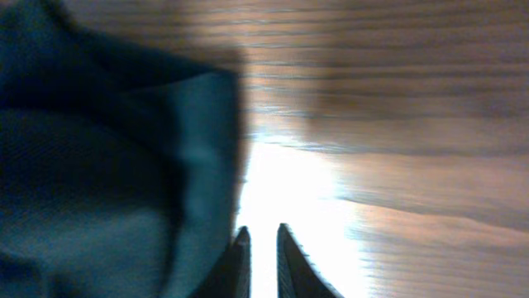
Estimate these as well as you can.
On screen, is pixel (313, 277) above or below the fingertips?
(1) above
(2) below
2
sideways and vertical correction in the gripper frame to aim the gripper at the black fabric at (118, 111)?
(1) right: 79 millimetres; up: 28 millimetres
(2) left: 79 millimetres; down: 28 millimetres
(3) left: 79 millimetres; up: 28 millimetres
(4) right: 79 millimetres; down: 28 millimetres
3
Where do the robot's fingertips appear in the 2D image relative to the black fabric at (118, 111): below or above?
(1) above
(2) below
2
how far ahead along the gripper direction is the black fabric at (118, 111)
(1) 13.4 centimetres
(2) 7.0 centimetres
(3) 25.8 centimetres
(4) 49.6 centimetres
2
